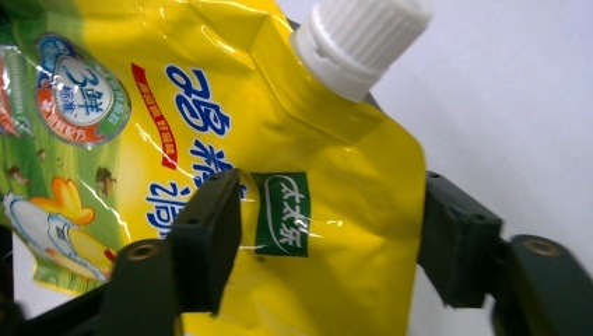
1. Give me the range from the camera to pixel column 393, row 114. Round it.
~0.16 metres.
2. Depth order question: does pixel column 423, row 310 come after pixel column 139, row 206 going away from the camera? (yes/no)
Yes.
3. How far back from the lens is pixel column 140, row 153? Round it.
~0.10 metres.
4. Give me the depth of pixel column 555, row 62. Round it.
~0.15 metres.
5. From pixel column 393, row 114, how far is pixel column 63, row 164? Round it.
~0.15 metres.
6. what depth is pixel column 530, row 196 at
Round it.
~0.14 metres.
7. Compute the depth of pixel column 63, row 164 in camera coordinates. Round it.
~0.11 metres.
